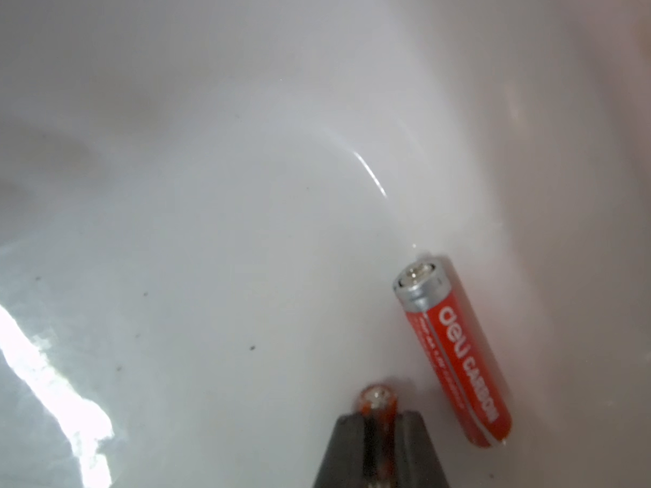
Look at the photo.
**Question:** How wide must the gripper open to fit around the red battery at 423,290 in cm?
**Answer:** 1.2 cm

